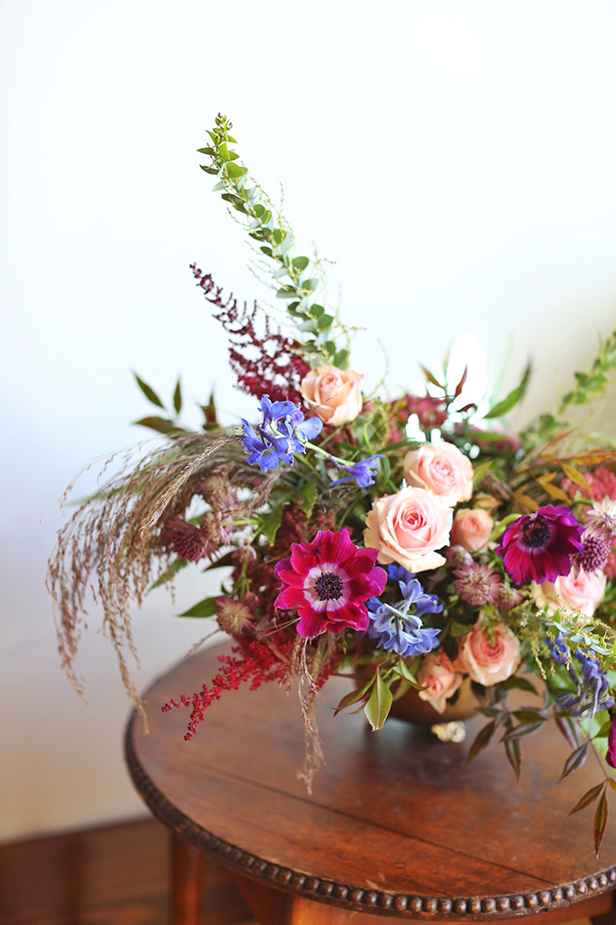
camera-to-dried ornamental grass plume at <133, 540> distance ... 66.7 cm.
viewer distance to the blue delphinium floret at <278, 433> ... 57.8 cm.
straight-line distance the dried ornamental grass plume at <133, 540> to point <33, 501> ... 32.1 cm.
